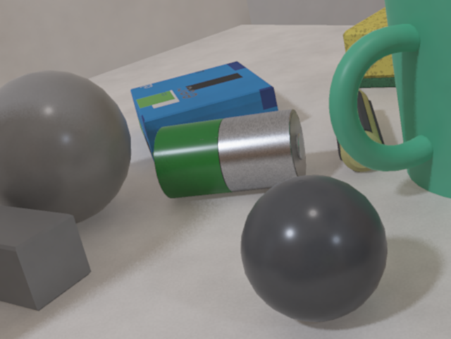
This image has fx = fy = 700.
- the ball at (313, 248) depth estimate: 0.185 metres
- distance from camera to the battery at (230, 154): 0.294 metres
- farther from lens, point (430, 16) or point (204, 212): Point (204, 212)
